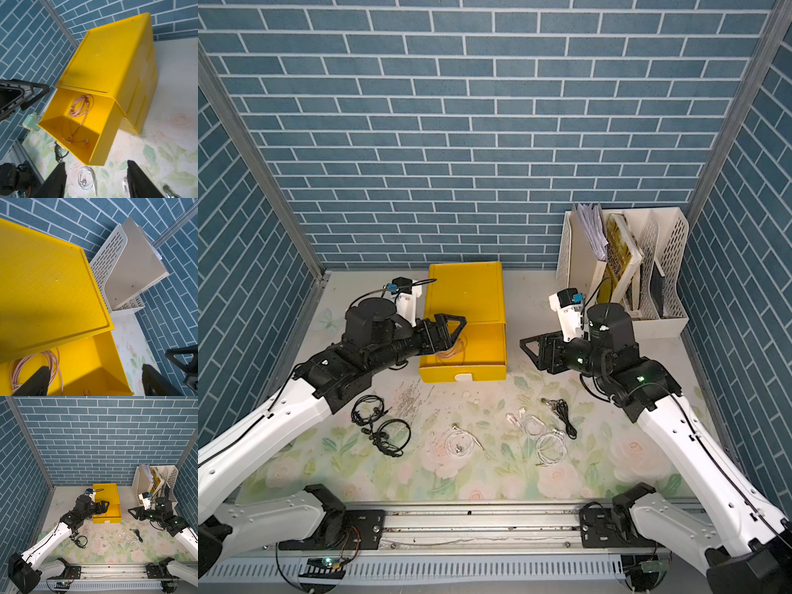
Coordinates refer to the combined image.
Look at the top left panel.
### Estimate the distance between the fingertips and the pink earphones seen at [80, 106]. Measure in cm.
22.9cm.

